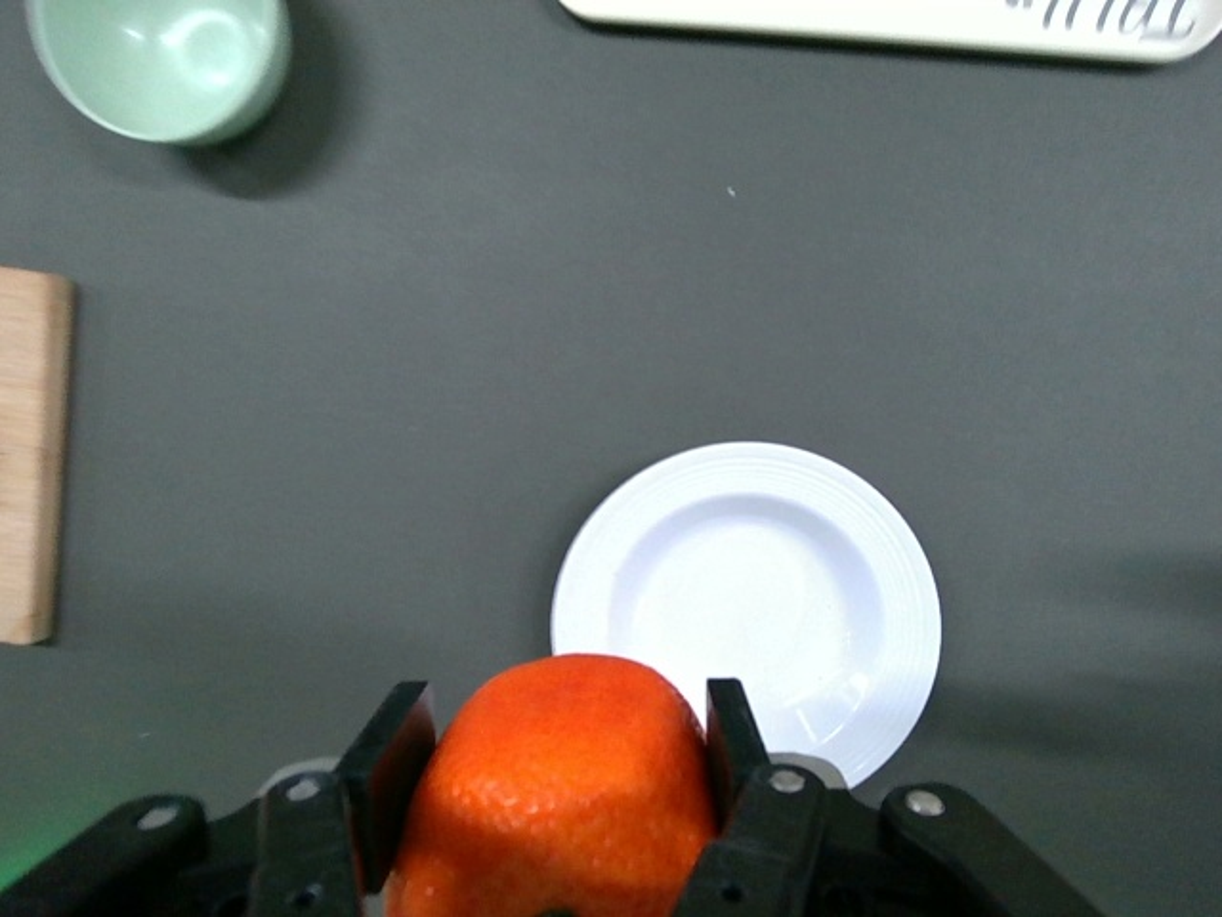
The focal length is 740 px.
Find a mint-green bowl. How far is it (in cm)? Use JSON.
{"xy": [167, 71], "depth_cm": 43.8}
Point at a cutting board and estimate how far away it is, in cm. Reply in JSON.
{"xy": [35, 300], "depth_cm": 45.6}
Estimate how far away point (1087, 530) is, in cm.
43.3
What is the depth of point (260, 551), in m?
0.473
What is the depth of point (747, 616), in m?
0.442
